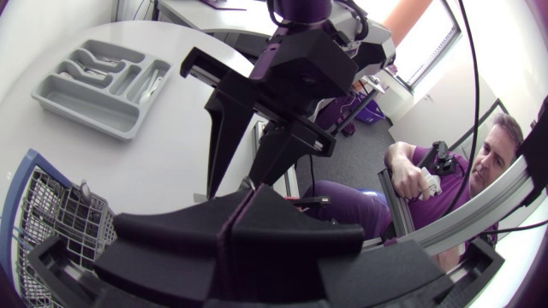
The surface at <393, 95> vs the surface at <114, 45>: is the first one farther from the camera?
Yes
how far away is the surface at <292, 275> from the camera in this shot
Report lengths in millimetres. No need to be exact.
41 millimeters
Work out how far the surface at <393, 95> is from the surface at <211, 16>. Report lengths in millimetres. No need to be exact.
3284 millimeters
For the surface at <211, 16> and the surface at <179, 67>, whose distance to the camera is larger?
The surface at <211, 16>
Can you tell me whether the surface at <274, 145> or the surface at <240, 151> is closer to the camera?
The surface at <274, 145>
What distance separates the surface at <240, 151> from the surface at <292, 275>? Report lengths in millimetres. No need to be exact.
419 millimeters
